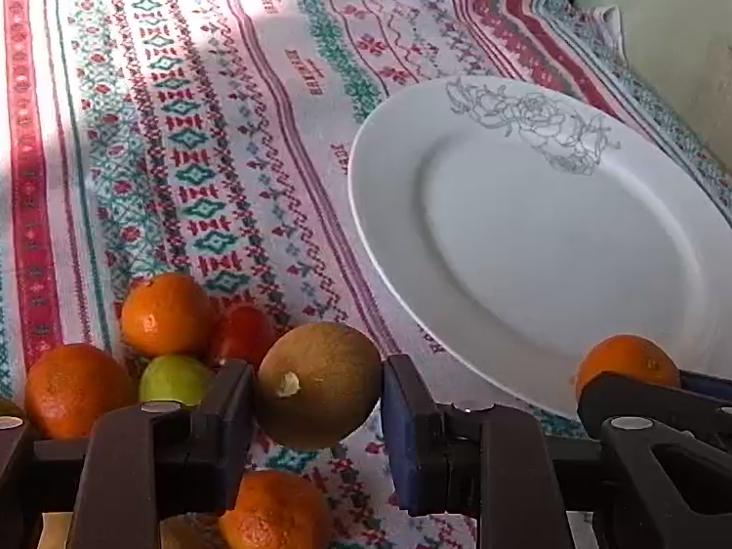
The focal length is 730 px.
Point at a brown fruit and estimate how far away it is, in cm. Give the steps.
Pixel: (316, 386)
Opposite edges: (318, 322), (318, 449)
Size in the image = 449 - 322 = 127 px
Actual size ~ 2.7 cm
Distance = focal length * actual size / size in the image = 730 * 2.7 / 127 = 15.5 cm
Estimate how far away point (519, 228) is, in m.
0.314
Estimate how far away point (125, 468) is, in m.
0.085
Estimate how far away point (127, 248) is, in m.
0.264
